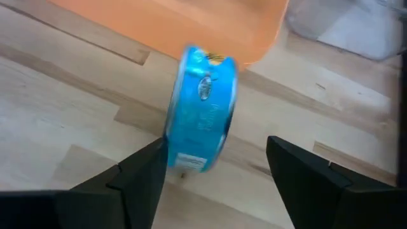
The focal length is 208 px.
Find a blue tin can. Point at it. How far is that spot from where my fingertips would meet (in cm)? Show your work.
Where the fingertips would meet: at (222, 147), depth ≈ 10.9 cm
Blue tin can: at (202, 108), depth ≈ 10.1 cm
Forward = object depth − fingertip depth = 10.1 − 10.9 = -0.8 cm
Right of the fingertips ≈ -1.0 cm
Down from the fingertips ≈ -2.0 cm
Distance = √(forward² + right² + down²) = √((-0.8)² + (-1.0)² + (-2.0)²) = 2.4 cm
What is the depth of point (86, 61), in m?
0.189
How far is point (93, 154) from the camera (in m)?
0.169
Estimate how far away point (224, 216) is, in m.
0.173
